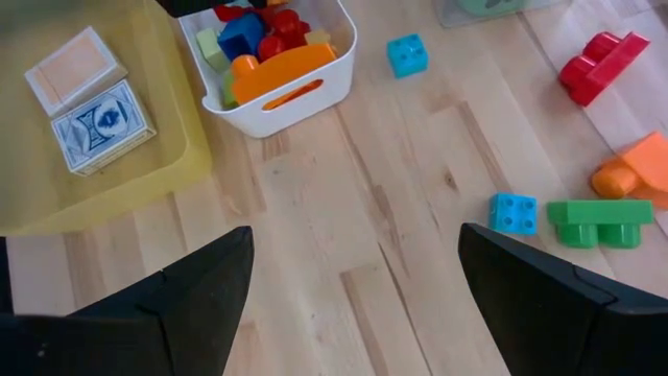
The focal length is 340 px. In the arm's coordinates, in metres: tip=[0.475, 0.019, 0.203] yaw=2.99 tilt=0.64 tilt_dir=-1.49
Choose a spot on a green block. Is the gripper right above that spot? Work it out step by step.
Green block: pixel (598, 221)
Going straight down, the gripper lands at: (383, 264)
Error right in the image ≈ 0.170 m
Error up in the image ≈ 0.030 m
Image right, in the arm's axes = (cos(yaw), sin(yaw)) = (cos(2.99), sin(2.99)) = (-0.989, 0.151)
Image up, in the arm's axes = (-sin(yaw), cos(yaw)) = (-0.151, -0.989)
Move = error right * image right + error up * image up = 0.170 * (-0.989, 0.151) + 0.030 * (-0.151, -0.989) = (-0.173, -0.004) m
New position = tip + move = (0.475, 0.019) + (-0.173, -0.004) = (0.302, 0.015) m
Distance to move = sqrt((-0.173)^2 + (-0.004)^2) = 0.173 m
Lined up (within 0.02 m)? 0.173 >= 0.02, so no
